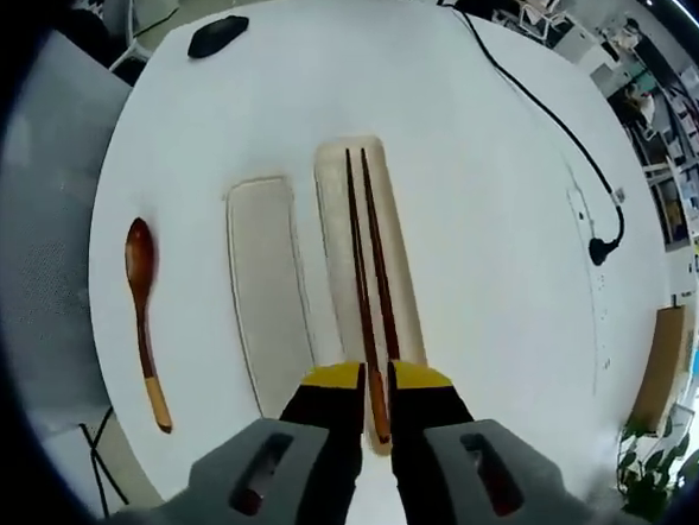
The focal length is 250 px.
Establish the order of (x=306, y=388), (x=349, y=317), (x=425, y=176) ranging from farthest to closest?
(x=425, y=176), (x=349, y=317), (x=306, y=388)

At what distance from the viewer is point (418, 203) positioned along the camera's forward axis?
195 mm

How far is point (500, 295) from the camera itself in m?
0.189

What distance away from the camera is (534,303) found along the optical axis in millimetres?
191

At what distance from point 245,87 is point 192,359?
0.862ft

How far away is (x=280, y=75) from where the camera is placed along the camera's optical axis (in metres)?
0.208

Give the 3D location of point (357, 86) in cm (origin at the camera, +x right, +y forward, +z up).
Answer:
(0.5, 21.2, 18.1)

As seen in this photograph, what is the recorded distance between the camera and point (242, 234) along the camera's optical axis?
0.177 meters

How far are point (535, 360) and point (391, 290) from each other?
171 millimetres

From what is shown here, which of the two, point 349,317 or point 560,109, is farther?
point 560,109

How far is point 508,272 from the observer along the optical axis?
0.633 ft

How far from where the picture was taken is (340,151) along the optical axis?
182mm

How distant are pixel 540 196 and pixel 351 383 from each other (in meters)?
0.272

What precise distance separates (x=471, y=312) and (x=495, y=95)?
0.925 feet

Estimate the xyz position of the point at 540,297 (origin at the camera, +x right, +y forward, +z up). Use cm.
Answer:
(18.5, 19.2, -3.8)

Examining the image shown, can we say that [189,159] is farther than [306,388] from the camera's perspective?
Yes

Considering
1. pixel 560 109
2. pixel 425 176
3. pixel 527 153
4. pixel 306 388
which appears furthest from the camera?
pixel 560 109

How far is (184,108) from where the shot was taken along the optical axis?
192 mm

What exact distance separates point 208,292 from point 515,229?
274mm

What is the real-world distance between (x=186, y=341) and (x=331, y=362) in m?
0.116

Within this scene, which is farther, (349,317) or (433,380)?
(349,317)

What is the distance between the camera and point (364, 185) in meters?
0.180

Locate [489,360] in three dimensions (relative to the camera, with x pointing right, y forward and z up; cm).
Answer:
(11.7, 17.9, -8.6)
